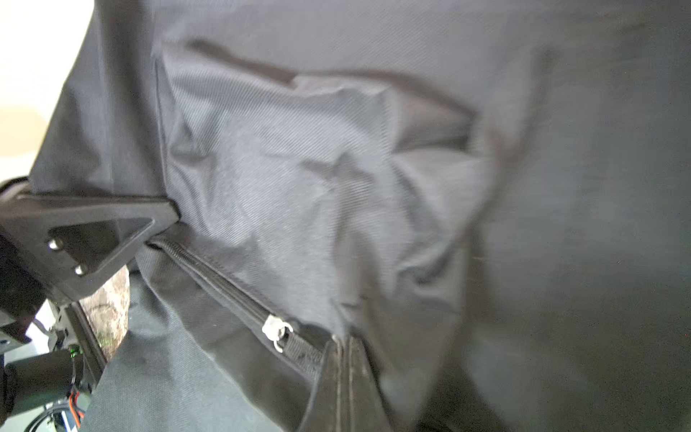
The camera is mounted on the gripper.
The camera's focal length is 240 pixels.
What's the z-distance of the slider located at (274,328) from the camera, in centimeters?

12.2 centimeters or so.

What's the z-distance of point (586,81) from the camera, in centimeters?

7.2 centimeters or so.

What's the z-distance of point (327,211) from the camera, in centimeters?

10.9 centimeters or so.

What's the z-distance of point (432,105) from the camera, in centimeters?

8.3 centimeters or so.

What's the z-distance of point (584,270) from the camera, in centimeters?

7.4 centimeters or so.

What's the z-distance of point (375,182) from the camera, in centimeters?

9.8 centimeters or so.

